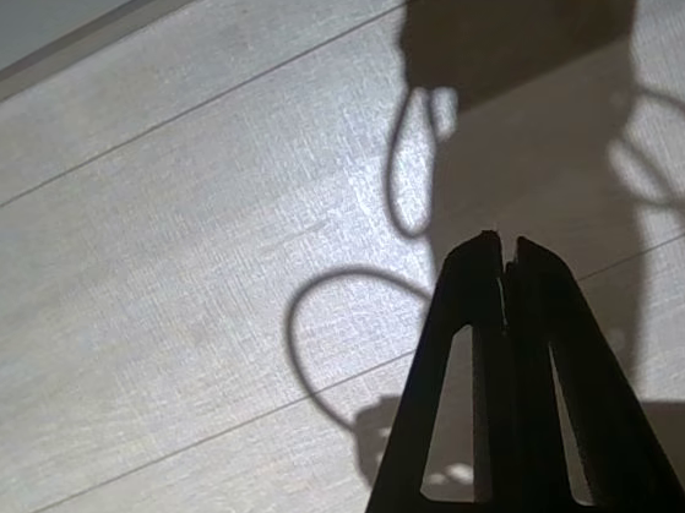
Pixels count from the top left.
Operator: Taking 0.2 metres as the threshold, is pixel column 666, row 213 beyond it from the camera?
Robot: yes
